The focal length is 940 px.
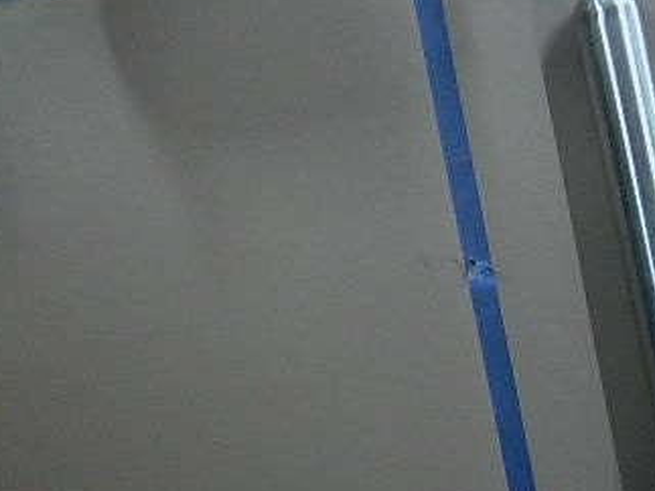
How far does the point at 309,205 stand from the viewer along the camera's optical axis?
343mm

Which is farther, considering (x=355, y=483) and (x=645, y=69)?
(x=355, y=483)

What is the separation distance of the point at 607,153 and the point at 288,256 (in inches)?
4.71

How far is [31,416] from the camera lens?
36.1 centimetres

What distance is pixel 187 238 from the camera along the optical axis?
34.8cm

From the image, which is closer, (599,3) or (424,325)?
(599,3)

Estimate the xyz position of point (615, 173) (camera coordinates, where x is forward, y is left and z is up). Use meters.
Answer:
(0.321, -0.100, 0.025)

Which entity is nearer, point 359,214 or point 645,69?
point 645,69

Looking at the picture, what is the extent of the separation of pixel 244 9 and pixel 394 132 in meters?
0.069

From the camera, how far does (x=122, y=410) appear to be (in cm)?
35.8

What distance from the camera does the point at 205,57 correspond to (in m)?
0.340

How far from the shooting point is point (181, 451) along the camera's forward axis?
35.8cm

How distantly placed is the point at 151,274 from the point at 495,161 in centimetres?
13.1

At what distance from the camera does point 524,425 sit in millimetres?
346

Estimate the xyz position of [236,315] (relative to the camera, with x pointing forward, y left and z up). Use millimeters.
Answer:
(350, 32, -25)

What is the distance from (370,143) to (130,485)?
152 mm

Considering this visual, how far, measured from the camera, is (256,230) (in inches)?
13.61

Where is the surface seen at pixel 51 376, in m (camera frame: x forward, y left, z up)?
(0.358, 0.098, -0.047)

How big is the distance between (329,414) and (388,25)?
0.469ft

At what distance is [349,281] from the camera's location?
1.132ft

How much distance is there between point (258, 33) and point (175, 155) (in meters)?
0.053
